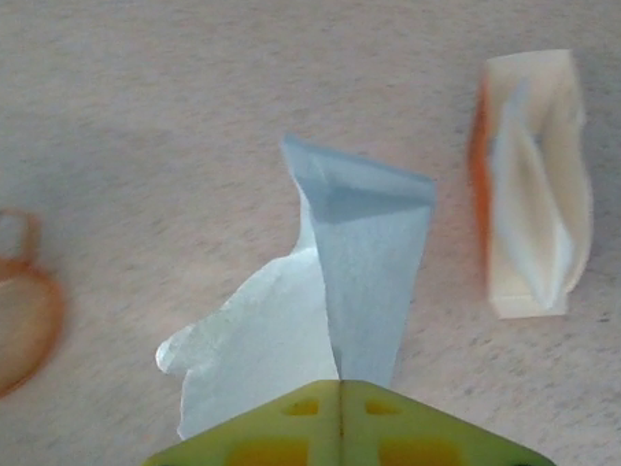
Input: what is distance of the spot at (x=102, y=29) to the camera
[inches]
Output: about 20.6 in
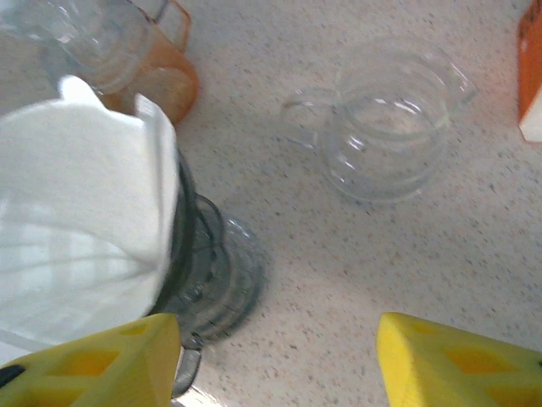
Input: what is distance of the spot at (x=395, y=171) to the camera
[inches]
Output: about 11.5 in
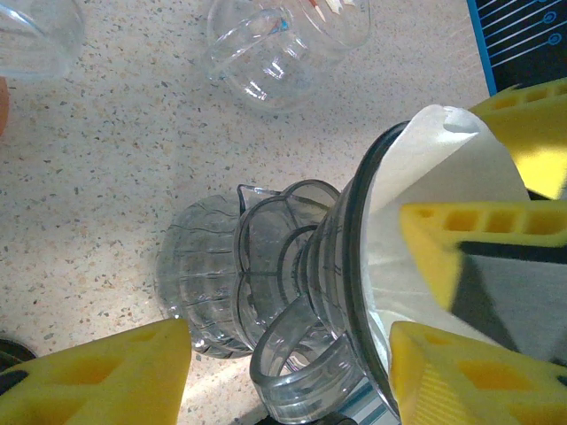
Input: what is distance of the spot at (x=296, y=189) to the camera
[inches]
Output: about 7.0 in
